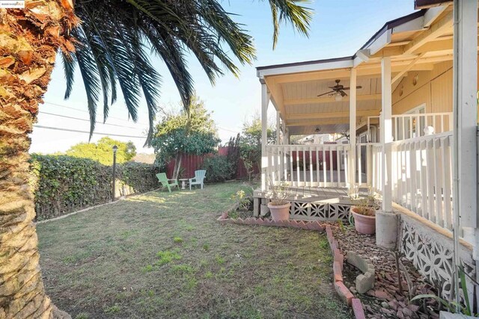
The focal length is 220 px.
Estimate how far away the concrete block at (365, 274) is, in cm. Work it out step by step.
Edge pixels: (351, 250), (363, 293)
Physical size ≈ 40.5 cm
Size in pixels = √((363 - 351)² + (293 - 250)²) = 45 px
Distance = focal length · physical size / size in pixels = 220 · 40.5 / 45 = 198.0 cm
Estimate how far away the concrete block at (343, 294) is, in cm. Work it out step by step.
Edge pixels: (334, 282), (351, 303)
Physical size ≈ 23.1 cm
Size in pixels = √((351 - 334)² + (303 - 282)²) = 27 px
Distance = focal length · physical size / size in pixels = 220 · 23.1 / 27 = 188.2 cm
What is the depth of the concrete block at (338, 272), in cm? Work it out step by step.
Edge pixels: (337, 262), (338, 281)
Physical size ≈ 18.7 cm
Size in pixels = √((338 - 337)² + (281 - 262)²) = 19 px
Distance = focal length · physical size / size in pixels = 220 · 18.7 / 19 = 216.5 cm
